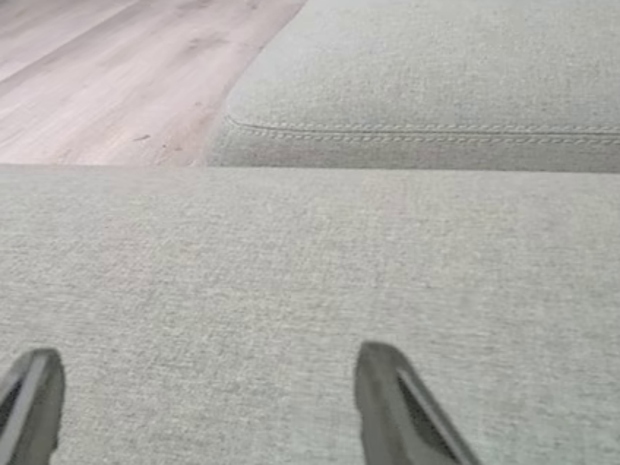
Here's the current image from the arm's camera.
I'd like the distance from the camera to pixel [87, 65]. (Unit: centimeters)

about 186.7 cm

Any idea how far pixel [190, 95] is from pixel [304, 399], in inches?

about 58.3 in

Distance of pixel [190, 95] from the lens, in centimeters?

about 159.5 cm

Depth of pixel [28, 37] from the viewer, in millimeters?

about 2213 mm

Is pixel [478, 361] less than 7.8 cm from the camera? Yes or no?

no

